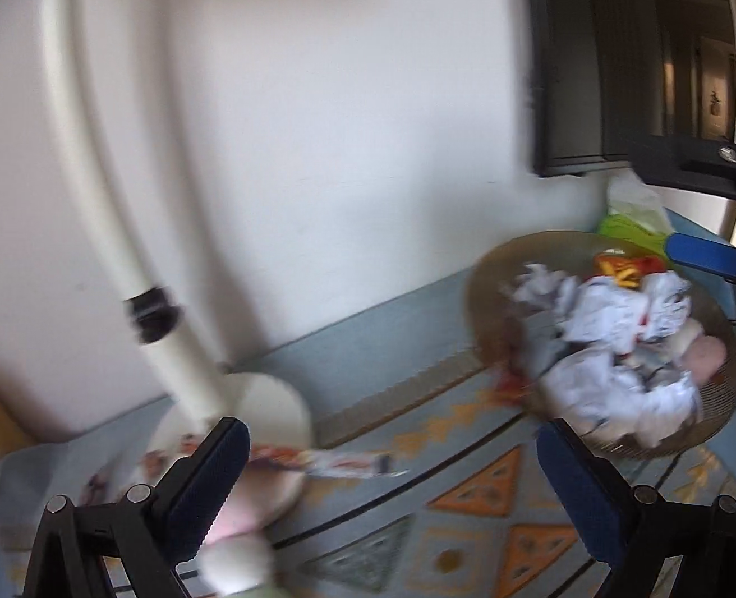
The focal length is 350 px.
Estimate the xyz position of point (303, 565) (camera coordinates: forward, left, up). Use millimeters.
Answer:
(199, 52, -199)

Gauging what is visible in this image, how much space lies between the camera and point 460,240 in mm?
401

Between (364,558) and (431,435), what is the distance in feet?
0.406

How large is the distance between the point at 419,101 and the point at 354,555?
15.46 inches

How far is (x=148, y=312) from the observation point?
0.207 m

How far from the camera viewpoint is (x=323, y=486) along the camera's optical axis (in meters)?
0.248

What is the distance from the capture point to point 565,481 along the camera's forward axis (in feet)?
0.249

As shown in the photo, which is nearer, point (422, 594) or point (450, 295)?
point (422, 594)

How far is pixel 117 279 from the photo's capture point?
188mm

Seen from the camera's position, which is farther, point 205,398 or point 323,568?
point 205,398

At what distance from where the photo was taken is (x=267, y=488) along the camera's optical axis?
0.218m

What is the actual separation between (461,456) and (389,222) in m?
0.236

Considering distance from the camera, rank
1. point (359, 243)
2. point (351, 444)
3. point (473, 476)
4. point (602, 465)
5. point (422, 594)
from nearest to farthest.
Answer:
point (602, 465), point (422, 594), point (473, 476), point (351, 444), point (359, 243)

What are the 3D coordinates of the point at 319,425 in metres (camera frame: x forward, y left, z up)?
(0.306, 0.047, -0.118)

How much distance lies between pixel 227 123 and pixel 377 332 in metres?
0.274

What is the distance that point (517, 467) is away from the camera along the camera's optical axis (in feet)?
0.791

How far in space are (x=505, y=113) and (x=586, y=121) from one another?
0.324ft

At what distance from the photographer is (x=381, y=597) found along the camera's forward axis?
0.175 metres

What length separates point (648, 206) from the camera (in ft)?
1.229

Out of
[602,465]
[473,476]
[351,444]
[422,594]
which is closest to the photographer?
[602,465]

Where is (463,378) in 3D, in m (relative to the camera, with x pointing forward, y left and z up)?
(0.328, -0.095, -0.079)

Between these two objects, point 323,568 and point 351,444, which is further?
point 351,444

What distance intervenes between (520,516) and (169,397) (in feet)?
1.237
